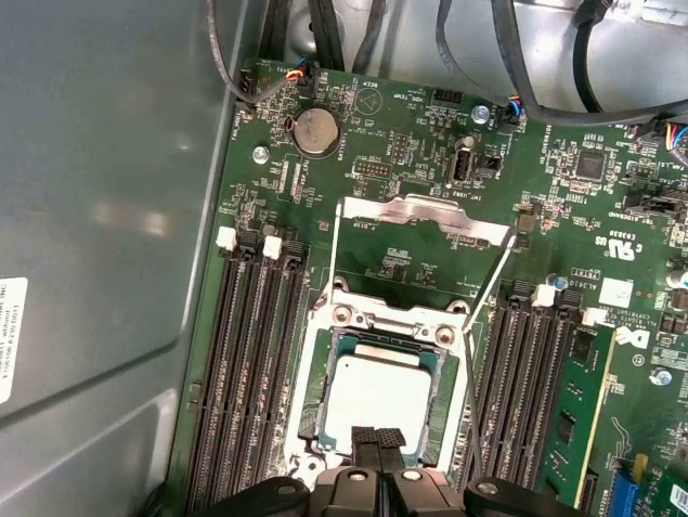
Operator: What's the range from the camera to the point at [401, 255]? (in mm) No need to be exact.
Robot: It's about 194 mm away.
Operator: What's the range from the camera to the grey case wall at [95, 214]? (in mm) No need to be exact.
Robot: It's about 119 mm away.
Operator: What's the range from the camera to the point at [250, 419]? (in mm) No need to be exact.
Robot: It's about 196 mm away.
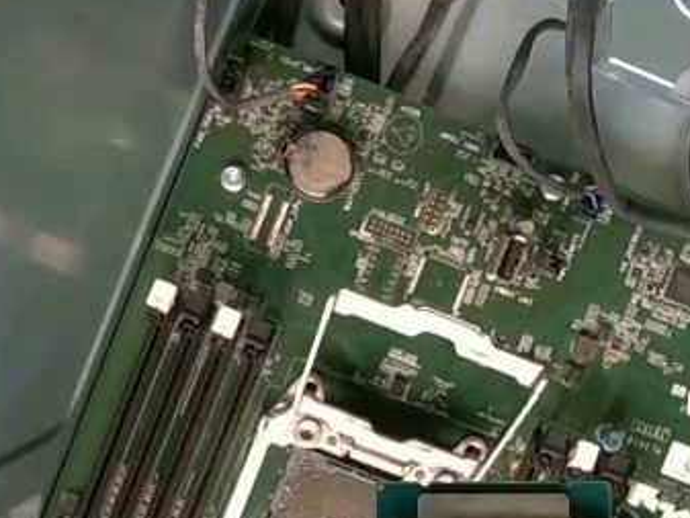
Operator: What's the range from the camera to the point at [482, 383]? (in mm) No need to be exact.
Robot: It's about 255 mm away.
Operator: What's the range from the camera to the cpu cover at [418, 373]? (in mm) No need to be exact.
Robot: It's about 256 mm away.
Operator: What's the range from the camera to the green motherboard at [455, 240]? (in mm) No need to be exact.
Robot: It's about 255 mm away.
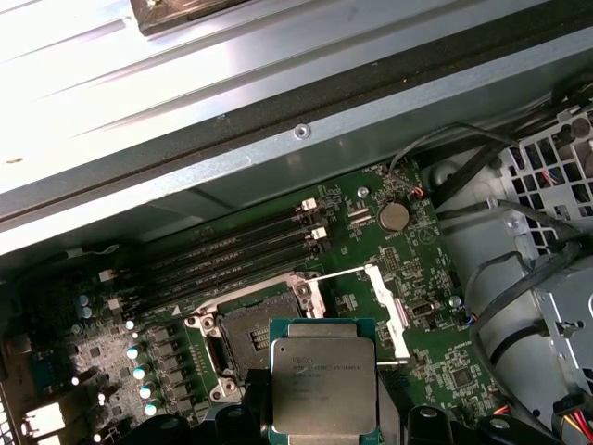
Operator: What's the range from the camera to the point at [106, 200]? (in mm) No need to be exact.
Robot: It's about 117 mm away.
Operator: What's the range from the camera to the point at [252, 258]? (in mm) No need to be exact.
Robot: It's about 261 mm away.
Operator: What's the range from the camera to the point at [272, 228]? (in mm) No need to be exact.
Robot: It's about 261 mm away.
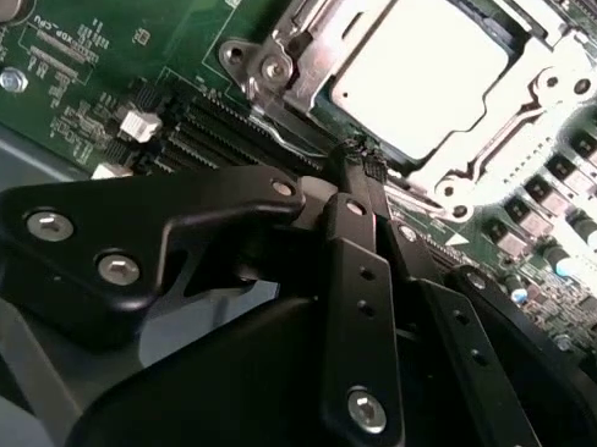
Operator: What's the range from the camera to the cpu cover at [502, 114]? (in mm) No need to be exact.
Robot: It's about 146 mm away.
Operator: What's the range from the camera to the point at [378, 147]? (in mm) No need to be exact.
Robot: It's about 157 mm away.
Operator: What's the range from the camera to the point at [487, 263]? (in mm) No need to be exact.
Robot: It's about 184 mm away.
